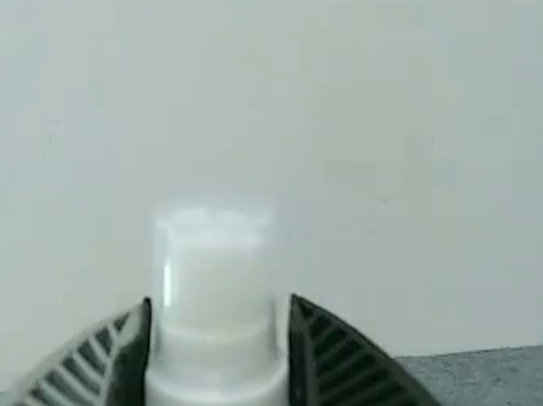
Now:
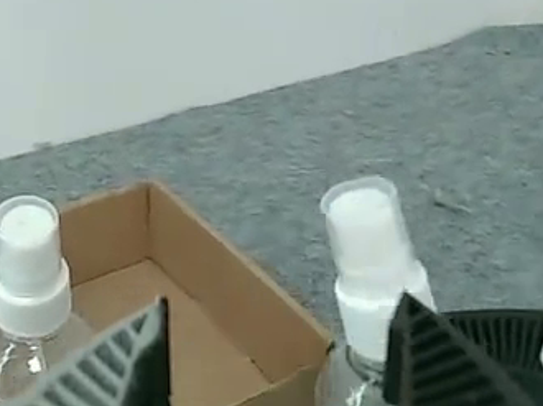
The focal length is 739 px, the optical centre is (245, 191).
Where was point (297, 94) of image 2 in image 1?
[500, 359]
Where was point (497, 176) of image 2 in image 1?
out of view
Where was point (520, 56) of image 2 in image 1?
out of view
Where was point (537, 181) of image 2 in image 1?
out of view
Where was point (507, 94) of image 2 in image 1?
out of view
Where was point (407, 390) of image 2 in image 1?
on the gripper
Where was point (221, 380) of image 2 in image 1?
out of view
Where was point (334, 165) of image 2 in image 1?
out of view
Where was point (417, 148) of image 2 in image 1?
out of view
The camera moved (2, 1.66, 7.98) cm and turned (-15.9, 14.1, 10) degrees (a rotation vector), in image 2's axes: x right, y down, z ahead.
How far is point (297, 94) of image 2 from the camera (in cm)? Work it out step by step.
Same point in image 1: (500, 359)
Lens distortion: small
Corrected for the turn = (500, 359) rotated by (15.9, -14.1, -10) degrees = (312, 120)
Parallax in y = 120 − 94 = 26 px
Pixels from centre = 120 − 191 = -71 px
Depth = (focal length × move down − pixels from centre × move ahead) ÷ parallax = (739 × 1.66 − (-71) × 7.98) ÷ 26 = (1226.74 − (-566.58)) ÷ 26 = 1793.32 ÷ 26 = 69.0 cm
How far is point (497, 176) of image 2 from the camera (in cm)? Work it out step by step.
Same point in image 1: out of view, so can't triangulate
Depth ≈ 58.5 cm
